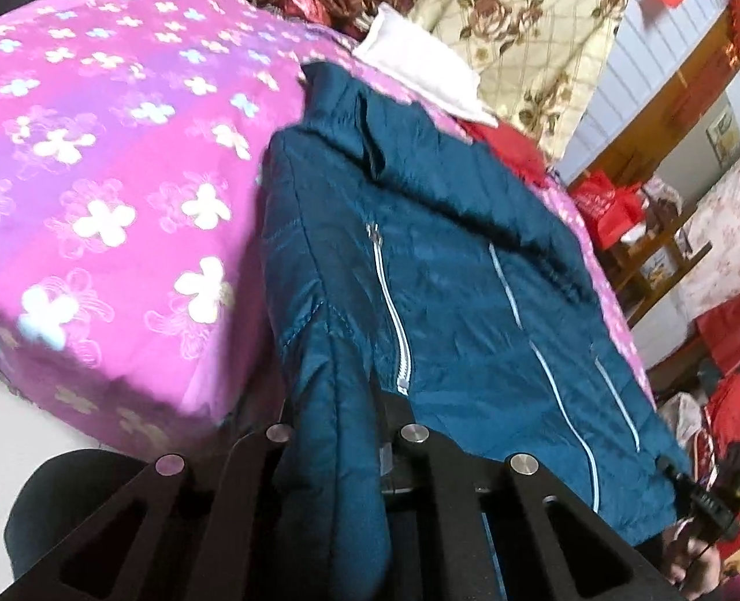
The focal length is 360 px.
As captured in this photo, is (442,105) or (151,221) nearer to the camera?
(151,221)

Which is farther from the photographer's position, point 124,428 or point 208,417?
point 124,428

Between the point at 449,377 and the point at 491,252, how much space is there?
0.658 feet

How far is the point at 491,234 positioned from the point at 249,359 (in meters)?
0.31

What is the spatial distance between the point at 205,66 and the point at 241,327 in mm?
352

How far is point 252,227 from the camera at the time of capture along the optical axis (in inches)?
9.13

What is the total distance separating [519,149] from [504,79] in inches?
16.86

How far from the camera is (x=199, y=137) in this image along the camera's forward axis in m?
0.25

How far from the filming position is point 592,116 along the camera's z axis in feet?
3.93

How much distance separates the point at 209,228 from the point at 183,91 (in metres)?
0.20

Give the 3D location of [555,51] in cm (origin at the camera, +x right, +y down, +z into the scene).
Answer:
(70.2, -88.4, 93.0)

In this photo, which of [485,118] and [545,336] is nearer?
[545,336]

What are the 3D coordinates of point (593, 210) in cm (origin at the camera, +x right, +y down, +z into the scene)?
(98.3, -37.3, 129.6)

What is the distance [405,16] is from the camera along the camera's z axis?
2.855ft

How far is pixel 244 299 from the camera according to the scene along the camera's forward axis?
19.7 cm

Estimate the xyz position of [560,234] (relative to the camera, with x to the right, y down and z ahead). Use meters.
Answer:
(0.282, -0.093, 0.466)

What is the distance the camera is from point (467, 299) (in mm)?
292

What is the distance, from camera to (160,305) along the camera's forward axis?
164mm

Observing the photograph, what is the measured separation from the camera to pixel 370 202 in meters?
0.30

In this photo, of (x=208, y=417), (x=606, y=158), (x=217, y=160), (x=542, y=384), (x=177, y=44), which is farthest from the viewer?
(x=606, y=158)

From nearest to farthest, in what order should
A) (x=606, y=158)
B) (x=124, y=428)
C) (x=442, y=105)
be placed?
(x=124, y=428) < (x=442, y=105) < (x=606, y=158)

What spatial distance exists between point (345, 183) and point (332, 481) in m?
0.25

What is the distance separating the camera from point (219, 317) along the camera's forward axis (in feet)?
0.59
